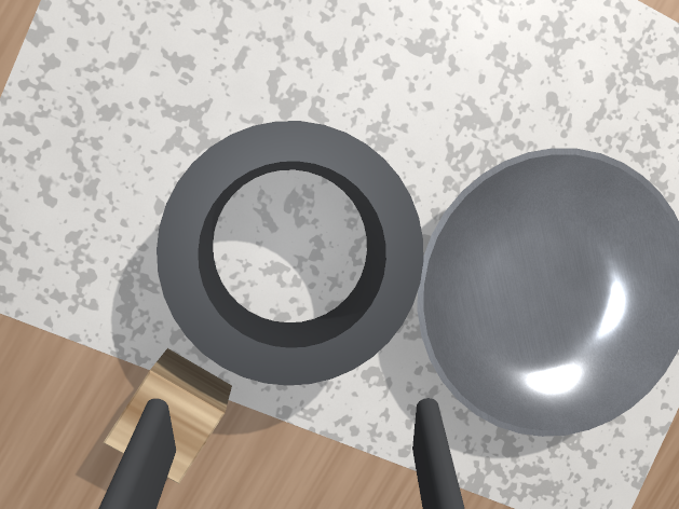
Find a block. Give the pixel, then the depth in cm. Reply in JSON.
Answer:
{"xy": [187, 404], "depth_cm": 22.3}

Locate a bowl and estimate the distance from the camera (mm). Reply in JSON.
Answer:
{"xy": [554, 292], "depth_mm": 272}

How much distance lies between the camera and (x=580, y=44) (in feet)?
0.874

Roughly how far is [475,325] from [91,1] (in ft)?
0.789

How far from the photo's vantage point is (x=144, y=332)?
254mm

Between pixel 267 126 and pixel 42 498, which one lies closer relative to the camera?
pixel 267 126

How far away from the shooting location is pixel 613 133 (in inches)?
10.74

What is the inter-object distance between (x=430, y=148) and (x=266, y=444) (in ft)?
0.564

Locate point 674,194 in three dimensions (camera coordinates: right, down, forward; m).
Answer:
(0.179, -0.032, 0.280)

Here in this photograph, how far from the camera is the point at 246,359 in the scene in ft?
0.697

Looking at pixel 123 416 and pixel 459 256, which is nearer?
pixel 123 416

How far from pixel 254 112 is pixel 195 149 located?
33mm

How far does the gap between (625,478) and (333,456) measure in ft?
0.542

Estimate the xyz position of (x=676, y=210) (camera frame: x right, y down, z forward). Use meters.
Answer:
(0.181, -0.024, 0.281)

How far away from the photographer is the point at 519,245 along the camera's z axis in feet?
0.879

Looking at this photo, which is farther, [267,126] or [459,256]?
[459,256]

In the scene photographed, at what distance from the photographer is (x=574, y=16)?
0.265m

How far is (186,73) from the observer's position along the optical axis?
246 millimetres

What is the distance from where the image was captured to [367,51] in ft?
0.835
